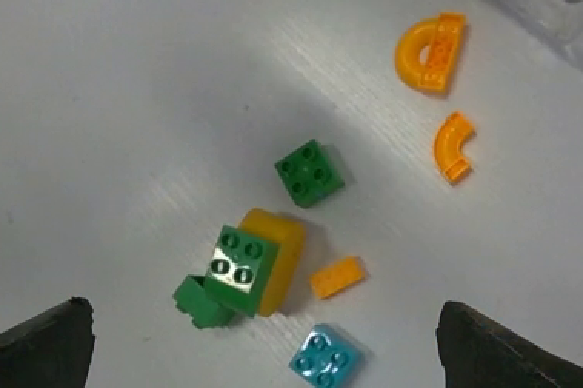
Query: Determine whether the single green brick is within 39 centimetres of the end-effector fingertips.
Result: Yes
